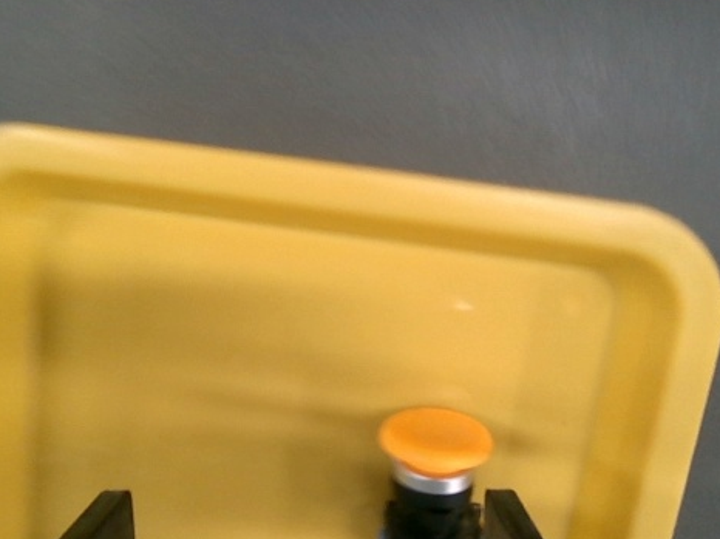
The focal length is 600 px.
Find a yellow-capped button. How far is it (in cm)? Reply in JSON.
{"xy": [441, 444], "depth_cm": 19.7}
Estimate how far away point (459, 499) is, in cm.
20.2
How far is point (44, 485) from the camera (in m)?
0.239
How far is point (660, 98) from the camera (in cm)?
20.7
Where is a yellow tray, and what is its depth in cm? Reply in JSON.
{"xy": [193, 328], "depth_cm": 22.6}
